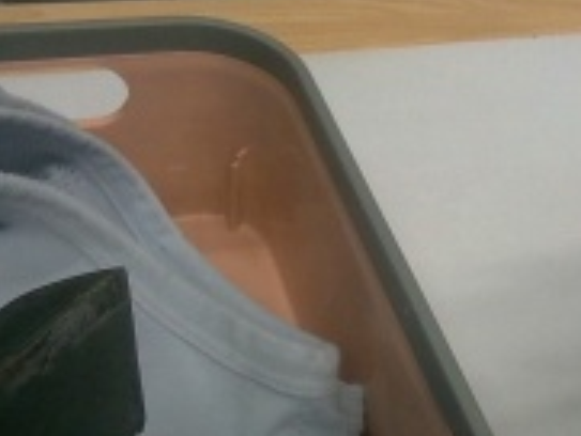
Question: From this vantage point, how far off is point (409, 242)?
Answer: ~30.7 centimetres

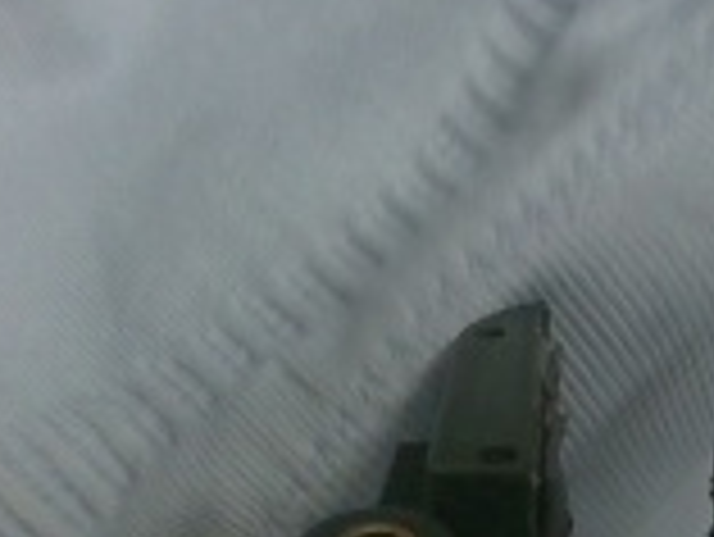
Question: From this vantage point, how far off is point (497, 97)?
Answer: ~13.5 centimetres

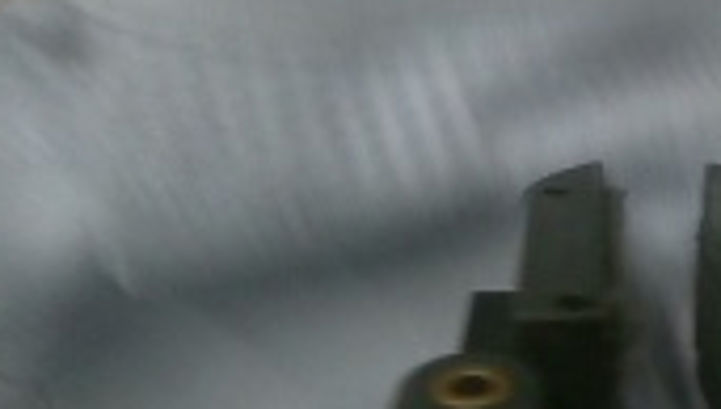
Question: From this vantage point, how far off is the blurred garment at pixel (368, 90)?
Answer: ~15.5 centimetres

